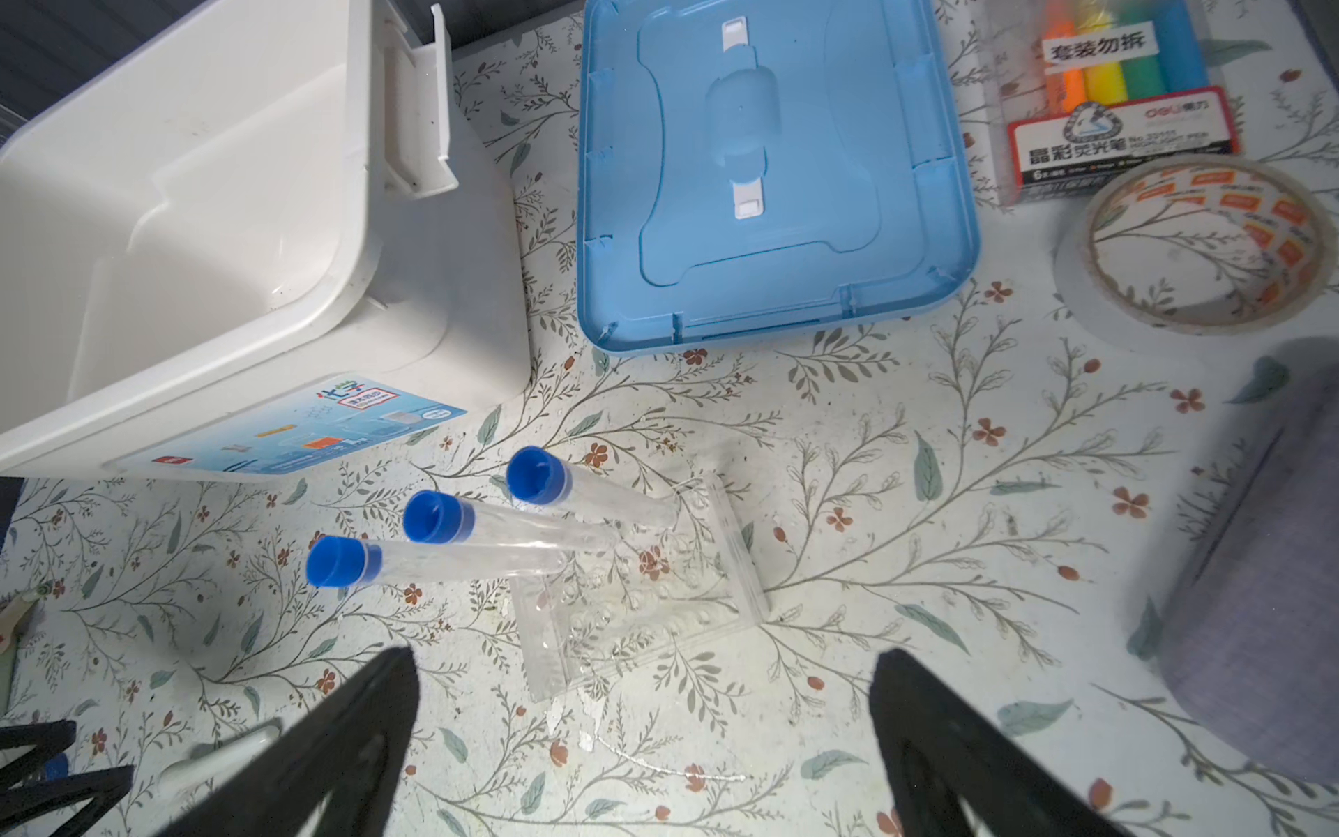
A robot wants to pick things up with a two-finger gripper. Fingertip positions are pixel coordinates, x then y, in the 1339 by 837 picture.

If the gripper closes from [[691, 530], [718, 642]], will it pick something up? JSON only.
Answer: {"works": false, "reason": "misses"}

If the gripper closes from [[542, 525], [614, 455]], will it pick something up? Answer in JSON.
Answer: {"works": true}

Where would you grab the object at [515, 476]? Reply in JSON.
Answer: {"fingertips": [[565, 411], [576, 569]]}

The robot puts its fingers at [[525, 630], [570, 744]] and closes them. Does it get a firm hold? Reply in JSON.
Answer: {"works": false, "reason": "slips"}

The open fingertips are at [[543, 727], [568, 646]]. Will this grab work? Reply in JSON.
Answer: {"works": true}

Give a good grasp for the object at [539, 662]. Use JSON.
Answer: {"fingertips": [[506, 703], [589, 663]]}

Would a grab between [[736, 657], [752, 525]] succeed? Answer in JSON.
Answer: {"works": false, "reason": "slips"}

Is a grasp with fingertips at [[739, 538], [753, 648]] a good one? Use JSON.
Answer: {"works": false, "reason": "slips"}

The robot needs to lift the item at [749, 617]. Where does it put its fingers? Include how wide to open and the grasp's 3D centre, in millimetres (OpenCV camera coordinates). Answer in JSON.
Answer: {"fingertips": [[688, 605], [803, 573]], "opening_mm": 65, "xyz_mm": [55, 94, 258]}

